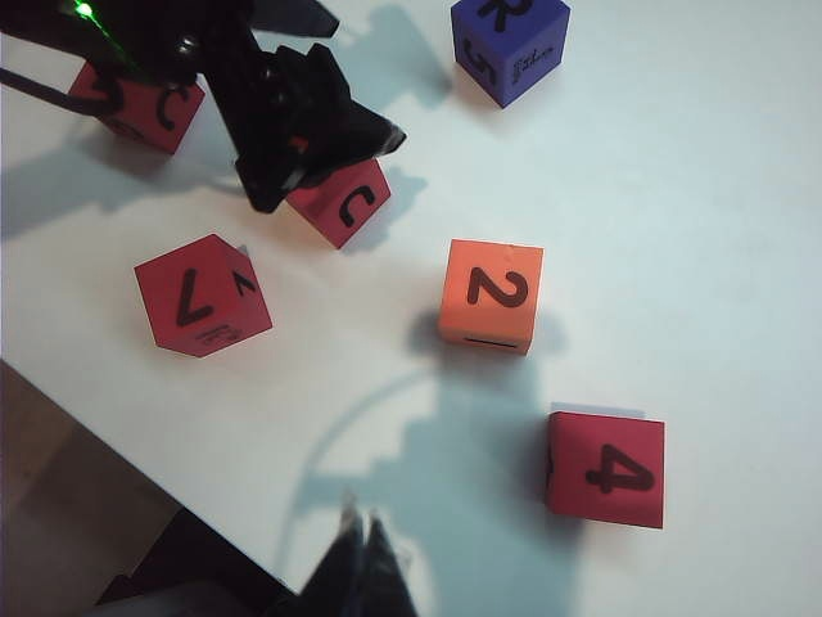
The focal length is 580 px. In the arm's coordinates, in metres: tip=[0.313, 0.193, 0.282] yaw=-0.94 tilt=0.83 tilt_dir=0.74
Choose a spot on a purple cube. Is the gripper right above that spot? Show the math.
Purple cube: pixel (509, 44)
Where the gripper would land: (456, 490)
Gap right in the image: about 0.033 m
Gap up in the image: about 0.250 m
Image right, in the arm's axes = (cos(yaw), sin(yaw)) = (cos(-0.94), sin(-0.94)) = (0.590, -0.808)
Image up, in the arm's axes = (-sin(yaw), cos(yaw)) = (0.808, 0.590)
Move = gap right * image right + gap up * image up = 0.033 * (0.590, -0.808) + 0.250 * (0.808, 0.590) = (0.221, 0.121) m
Goal = tip + move = (0.313, 0.193) + (0.221, 0.121) = (0.534, 0.314) m
Length of the move = sqrt(0.221^2 + 0.121^2) = 0.252 m
Lined up (within 0.02 m)? 0.252 >= 0.02, so no
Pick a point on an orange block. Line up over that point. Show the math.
Orange block: pixel (492, 279)
Where the gripper would land: (456, 490)
Gap right in the image: about 0.022 m
Gap up in the image: about 0.109 m
Image right, in the arm's axes = (cos(yaw), sin(yaw)) = (cos(-0.94), sin(-0.94)) = (0.590, -0.808)
Image up, in the arm's axes = (-sin(yaw), cos(yaw)) = (0.808, 0.590)
Move = gap right * image right + gap up * image up = 0.022 * (0.590, -0.808) + 0.109 * (0.808, 0.590) = (0.101, 0.047) m
Goal = tip + move = (0.313, 0.193) + (0.101, 0.047) = (0.414, 0.240) m
Length of the move = sqrt(0.101^2 + 0.047^2) = 0.111 m
Lined up already (within 0.02 m)? 0.111 >= 0.02, so no
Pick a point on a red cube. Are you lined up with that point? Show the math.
Red cube: pixel (156, 116)
Where the gripper would land: (456, 490)
Gap right in the image: about -0.194 m
Gap up in the image: about 0.228 m
Image right, in the arm's axes = (cos(yaw), sin(yaw)) = (cos(-0.94), sin(-0.94)) = (0.590, -0.808)
Image up, in the arm's axes = (-sin(yaw), cos(yaw)) = (0.808, 0.590)
Move = gap right * image right + gap up * image up = -0.194 * (0.590, -0.808) + 0.228 * (0.808, 0.590) = (0.070, 0.291) m
Goal = tip + move = (0.313, 0.193) + (0.070, 0.291) = (0.383, 0.484) m
Length of the move = sqrt(0.070^2 + 0.291^2) = 0.299 m
Lined up (within 0.02 m)? 0.299 >= 0.02, so no
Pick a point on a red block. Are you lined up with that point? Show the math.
Red block: pixel (203, 302)
Where the gripper would land: (456, 490)
Gap right in the image: about -0.139 m
Gap up in the image: about 0.098 m
Image right, in the arm's axes = (cos(yaw), sin(yaw)) = (cos(-0.94), sin(-0.94)) = (0.590, -0.808)
Image up, in the arm's axes = (-sin(yaw), cos(yaw)) = (0.808, 0.590)
Move = gap right * image right + gap up * image up = -0.139 * (0.590, -0.808) + 0.098 * (0.808, 0.590) = (-0.003, 0.170) m
Goal = tip + move = (0.313, 0.193) + (-0.003, 0.170) = (0.310, 0.363) m
Length of the move = sqrt((-0.003)^2 + 0.170^2) = 0.170 m
Lined up (within 0.02 m)? 0.170 >= 0.02, so no
